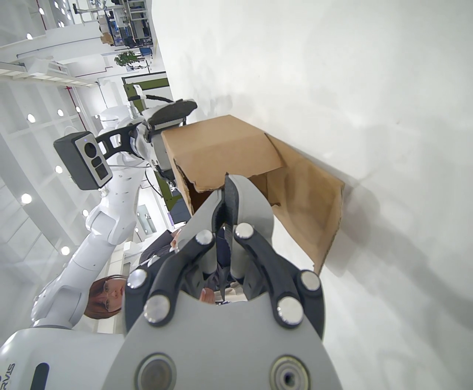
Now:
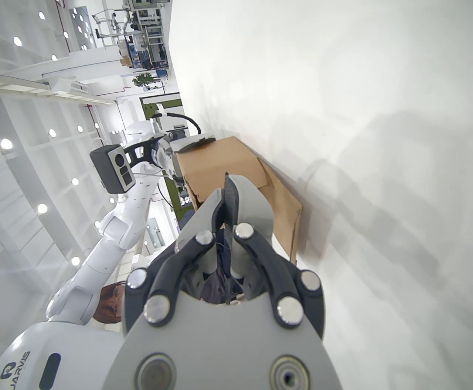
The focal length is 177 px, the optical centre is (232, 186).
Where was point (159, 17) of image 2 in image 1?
out of view
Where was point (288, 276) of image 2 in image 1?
on the gripper
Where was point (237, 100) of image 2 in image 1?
[238, 76]
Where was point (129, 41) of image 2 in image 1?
[110, 16]
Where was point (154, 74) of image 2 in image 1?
[138, 53]
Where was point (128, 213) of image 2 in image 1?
[114, 208]
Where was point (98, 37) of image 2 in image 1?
[76, 12]
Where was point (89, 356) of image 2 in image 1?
[81, 362]
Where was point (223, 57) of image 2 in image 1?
[220, 19]
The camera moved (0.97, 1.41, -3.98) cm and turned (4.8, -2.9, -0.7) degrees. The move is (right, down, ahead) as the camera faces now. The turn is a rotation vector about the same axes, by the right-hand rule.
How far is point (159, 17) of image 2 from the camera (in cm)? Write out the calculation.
Match in image 1: out of view, so can't triangulate
Depth by eye ≈ 439.0 cm
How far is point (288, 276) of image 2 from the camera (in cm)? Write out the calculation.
Match in image 1: it moves with the camera, so can't triangulate
Depth by eye ≈ 6.7 cm
